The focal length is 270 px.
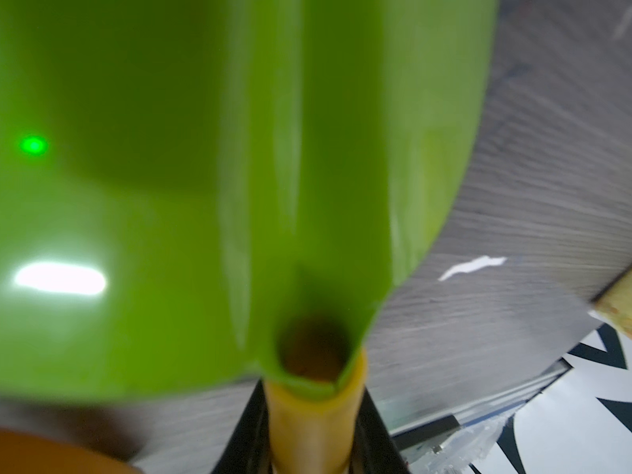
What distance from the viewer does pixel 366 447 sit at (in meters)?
0.064

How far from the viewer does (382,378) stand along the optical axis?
13.5 cm

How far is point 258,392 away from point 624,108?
0.443 ft

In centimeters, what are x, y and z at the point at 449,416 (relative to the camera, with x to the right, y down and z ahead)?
(12.6, 15.8, 24.7)

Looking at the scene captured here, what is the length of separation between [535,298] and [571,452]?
0.356m

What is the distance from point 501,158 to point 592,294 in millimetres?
187

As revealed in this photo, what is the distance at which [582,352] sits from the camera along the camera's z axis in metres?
0.322

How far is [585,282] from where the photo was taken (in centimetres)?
15.8

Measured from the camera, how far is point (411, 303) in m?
0.100

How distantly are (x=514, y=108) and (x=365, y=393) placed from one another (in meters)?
0.083

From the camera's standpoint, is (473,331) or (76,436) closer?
(76,436)

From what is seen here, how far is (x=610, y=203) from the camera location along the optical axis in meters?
0.109

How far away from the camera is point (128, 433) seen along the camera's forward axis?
0.284 feet

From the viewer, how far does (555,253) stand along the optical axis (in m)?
0.119

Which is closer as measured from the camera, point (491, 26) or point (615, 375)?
point (491, 26)

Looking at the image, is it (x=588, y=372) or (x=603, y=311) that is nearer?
(x=603, y=311)

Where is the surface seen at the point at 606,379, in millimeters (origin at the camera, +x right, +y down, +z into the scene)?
(342, 156, 307)
